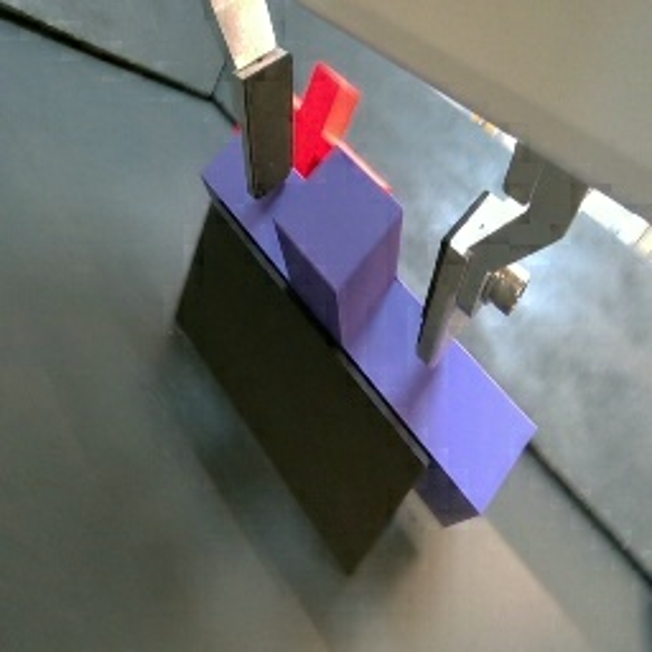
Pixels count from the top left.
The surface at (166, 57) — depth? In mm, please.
423 mm
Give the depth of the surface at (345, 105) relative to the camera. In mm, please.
338 mm
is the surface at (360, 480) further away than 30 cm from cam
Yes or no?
No
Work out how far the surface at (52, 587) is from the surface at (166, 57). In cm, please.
43.0 cm
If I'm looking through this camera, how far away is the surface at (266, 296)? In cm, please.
16.2 cm
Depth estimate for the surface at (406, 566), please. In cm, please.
17.1 cm
